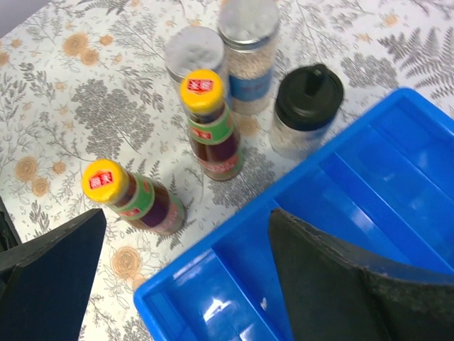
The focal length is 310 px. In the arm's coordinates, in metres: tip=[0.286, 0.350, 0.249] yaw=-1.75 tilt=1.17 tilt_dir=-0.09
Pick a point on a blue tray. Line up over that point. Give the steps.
Blue tray: at (397, 195)
Spot straight below the gripper: (218, 238)
Error right in the image ≈ 0.199 m
Error up in the image ≈ 0.051 m
Image right, in the arm's axes = (cos(yaw), sin(yaw)) = (cos(-1.75), sin(-1.75)) = (-0.178, -0.984)
Image up, in the arm's axes = (-sin(yaw), cos(yaw)) = (0.984, -0.178)
Move = error right · image right + error up · image up = 0.199 · (-0.178, -0.984) + 0.051 · (0.984, -0.178) = (0.015, -0.205) m
Goal = tip + move = (0.286, 0.350) + (0.015, -0.205) = (0.301, 0.145) m
Length of the move = √(0.015² + (-0.205)²) = 0.206 m
Lined up before the move (within 0.02 m)? 0.206 ≥ 0.02, so no
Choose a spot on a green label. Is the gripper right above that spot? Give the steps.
Green label: at (211, 133)
Spot straight below the gripper: (218, 238)
Error right in the image ≈ 0.002 m
Error up in the image ≈ 0.084 m
Image right, in the arm's axes = (cos(yaw), sin(yaw)) = (cos(-1.75), sin(-1.75)) = (-0.178, -0.984)
Image up, in the arm's axes = (-sin(yaw), cos(yaw)) = (0.984, -0.178)
Move = error right · image right + error up · image up = 0.002 · (-0.178, -0.984) + 0.084 · (0.984, -0.178) = (0.082, -0.017) m
Goal = tip + move = (0.286, 0.350) + (0.082, -0.017) = (0.368, 0.333) m
Length of the move = √(0.082² + (-0.017)²) = 0.084 m
Lined up (within 0.02 m)? 0.084 ≥ 0.02, so no
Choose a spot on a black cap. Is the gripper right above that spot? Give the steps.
Black cap: at (312, 90)
Spot straight below the gripper: (218, 238)
Error right in the image ≈ 0.094 m
Error up in the image ≈ 0.129 m
Image right, in the arm's axes = (cos(yaw), sin(yaw)) = (cos(-1.75), sin(-1.75)) = (-0.178, -0.984)
Image up, in the arm's axes = (-sin(yaw), cos(yaw)) = (0.984, -0.178)
Move = error right · image right + error up · image up = 0.094 · (-0.178, -0.984) + 0.129 · (0.984, -0.178) = (0.110, -0.115) m
Goal = tip + move = (0.286, 0.350) + (0.110, -0.115) = (0.396, 0.235) m
Length of the move = √(0.110² + (-0.115)²) = 0.159 m
Lined up (within 0.02 m)? 0.159 ≥ 0.02, so no
